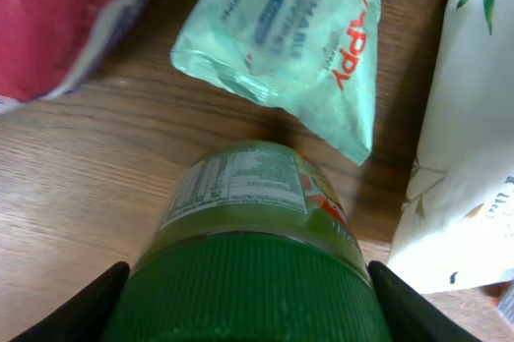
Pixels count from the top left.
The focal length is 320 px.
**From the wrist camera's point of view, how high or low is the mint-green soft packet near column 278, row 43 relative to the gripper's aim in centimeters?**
Estimate: 6.5 centimeters up.

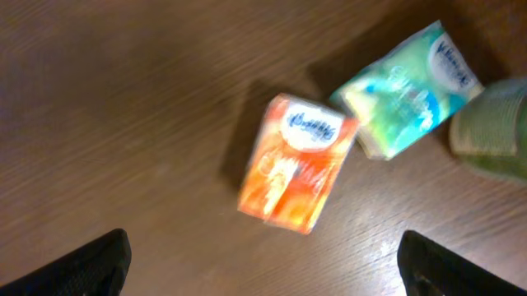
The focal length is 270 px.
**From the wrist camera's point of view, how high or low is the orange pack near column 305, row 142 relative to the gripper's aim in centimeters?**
Estimate: 0.7 centimeters up.

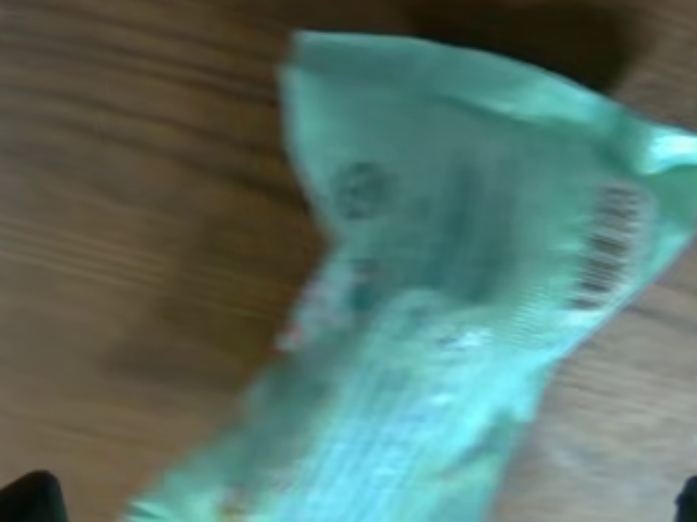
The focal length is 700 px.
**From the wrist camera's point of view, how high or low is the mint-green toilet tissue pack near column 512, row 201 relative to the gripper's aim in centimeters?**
Estimate: 3.2 centimeters up.

